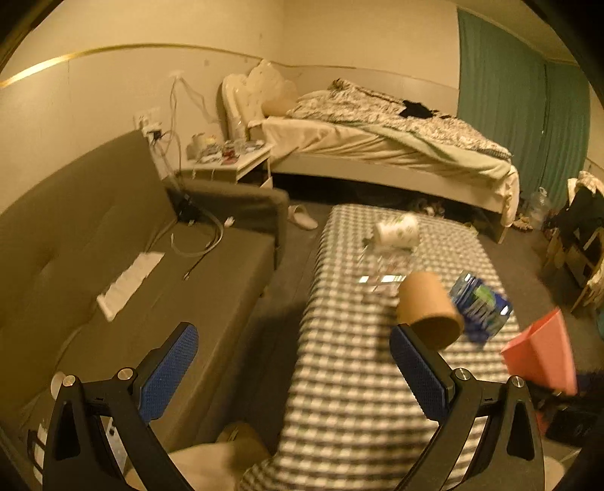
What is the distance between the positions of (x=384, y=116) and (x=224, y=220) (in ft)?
4.039

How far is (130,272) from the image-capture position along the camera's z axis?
672mm

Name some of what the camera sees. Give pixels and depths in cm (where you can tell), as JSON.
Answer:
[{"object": "clear cup", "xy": [384, 265]}, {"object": "unmade bed", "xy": [378, 143], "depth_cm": 121.5}, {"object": "grey sofa", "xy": [114, 244], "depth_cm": 63.3}, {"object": "white cup", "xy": [396, 231], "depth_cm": 39.5}, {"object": "blue packet", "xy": [479, 302], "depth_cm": 25.3}, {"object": "bench", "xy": [339, 378], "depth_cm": 25.0}]

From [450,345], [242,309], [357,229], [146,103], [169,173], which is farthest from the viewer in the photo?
[169,173]

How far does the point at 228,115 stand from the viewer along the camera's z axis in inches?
49.11

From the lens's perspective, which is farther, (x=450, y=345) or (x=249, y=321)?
(x=249, y=321)

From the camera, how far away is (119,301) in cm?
57.1

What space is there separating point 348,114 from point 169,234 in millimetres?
1259

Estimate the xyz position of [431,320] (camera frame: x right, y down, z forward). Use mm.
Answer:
(197, 88, 281)

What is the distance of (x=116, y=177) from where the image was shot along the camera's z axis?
614mm

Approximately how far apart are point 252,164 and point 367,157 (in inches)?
27.44

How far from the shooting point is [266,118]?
152.4 centimetres

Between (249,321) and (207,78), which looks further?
(207,78)

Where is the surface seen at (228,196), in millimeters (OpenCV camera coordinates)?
(-242, -234, 826)

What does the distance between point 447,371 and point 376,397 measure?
20.5cm

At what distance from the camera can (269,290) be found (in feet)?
3.439

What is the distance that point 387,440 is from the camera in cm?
18.3

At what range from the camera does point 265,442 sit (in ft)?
1.820
